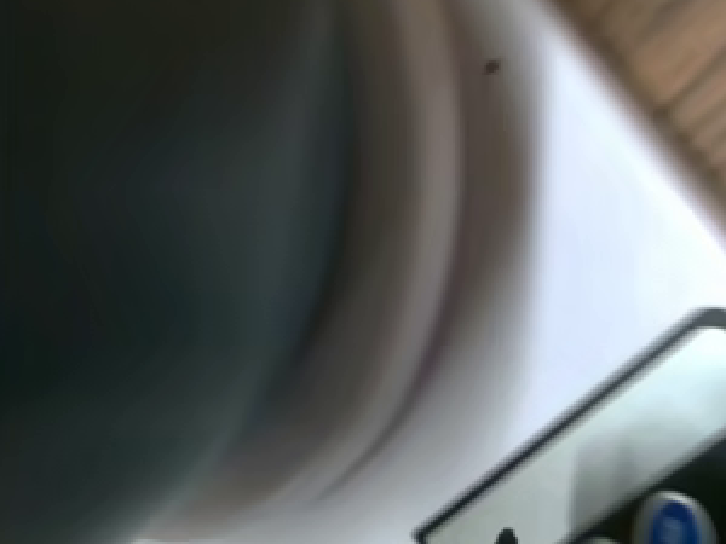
<question>depth from camera for the point at (475,388)
Use mm.</question>
<answer>Somewhere near 125 mm.</answer>
<question>distance the point at (112,78) and the point at (707,255)
Use mm.</question>
<answer>The distance is about 76 mm.</answer>
<question>the depth at the point at (42,44) (mm)?</question>
<answer>Depth: 63 mm.</answer>
<question>In three-dimensional space, how far apart are the point at (531,76) and the point at (42,44) (mm)?</question>
<answer>About 75 mm apart.</answer>
<question>Distance of the point at (6,484) relative to the point at (296,44) (mm)?</question>
<answer>Roughly 56 mm.</answer>
<question>What distance is the point at (112,78) from the camera at (mm)?</question>
<answer>Close to 69 mm.</answer>
